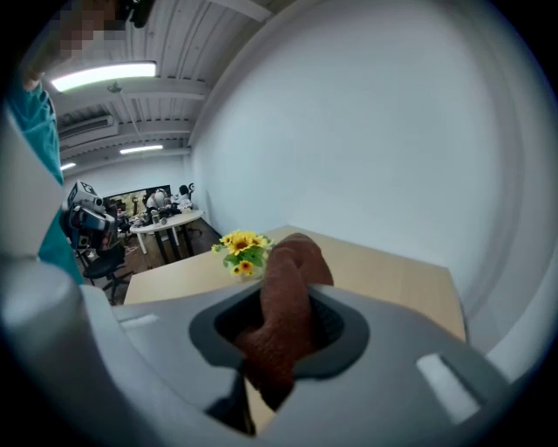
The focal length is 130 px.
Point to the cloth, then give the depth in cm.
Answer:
(288, 301), 7.1 cm

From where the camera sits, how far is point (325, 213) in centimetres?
73.5

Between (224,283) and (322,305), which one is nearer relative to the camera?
(322,305)

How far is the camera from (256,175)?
1178 millimetres

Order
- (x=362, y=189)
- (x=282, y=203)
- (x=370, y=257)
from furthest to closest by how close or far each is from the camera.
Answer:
1. (x=282, y=203)
2. (x=362, y=189)
3. (x=370, y=257)

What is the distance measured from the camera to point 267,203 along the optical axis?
115.0 centimetres

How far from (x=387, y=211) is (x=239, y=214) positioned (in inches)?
60.53

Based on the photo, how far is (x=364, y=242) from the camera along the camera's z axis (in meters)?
0.587

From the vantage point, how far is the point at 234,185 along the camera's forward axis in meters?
1.587

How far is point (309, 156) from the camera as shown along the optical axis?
2.383 ft

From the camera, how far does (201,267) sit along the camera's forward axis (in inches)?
19.28

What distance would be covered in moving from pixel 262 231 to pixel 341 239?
0.805 m

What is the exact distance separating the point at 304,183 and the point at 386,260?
608mm

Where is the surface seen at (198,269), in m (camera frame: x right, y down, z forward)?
(-0.337, 0.210, 0.476)

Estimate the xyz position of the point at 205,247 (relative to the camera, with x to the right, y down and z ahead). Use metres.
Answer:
(-1.407, 0.543, 2.272)

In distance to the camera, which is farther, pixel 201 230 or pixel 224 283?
pixel 201 230

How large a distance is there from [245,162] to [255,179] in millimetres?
257

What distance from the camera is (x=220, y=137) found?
1.631 metres
